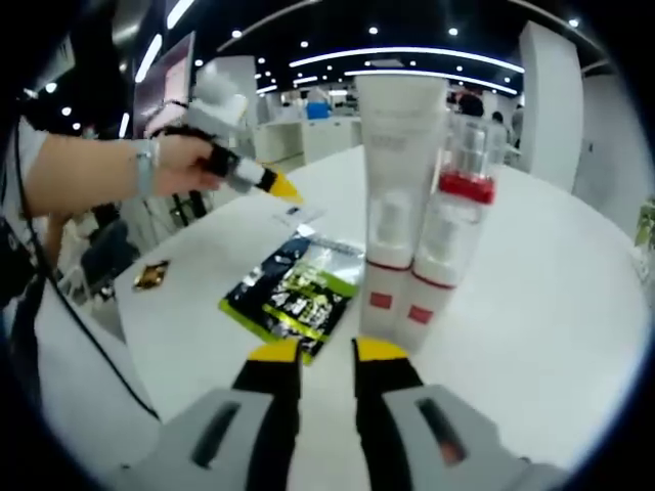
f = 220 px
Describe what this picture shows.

A gripper with yellow tips faces a white tube, pump bottles and foil packets on a table, while a person's hand holds another yellow-tipped gripper to the left.

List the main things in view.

White tube, pump bottles, foil packets, grippers, a person's arm

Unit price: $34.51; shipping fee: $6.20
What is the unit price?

$34.51

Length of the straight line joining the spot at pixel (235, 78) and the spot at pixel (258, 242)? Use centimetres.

433.1

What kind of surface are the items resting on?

They are on a white tabletop with a curved edge.

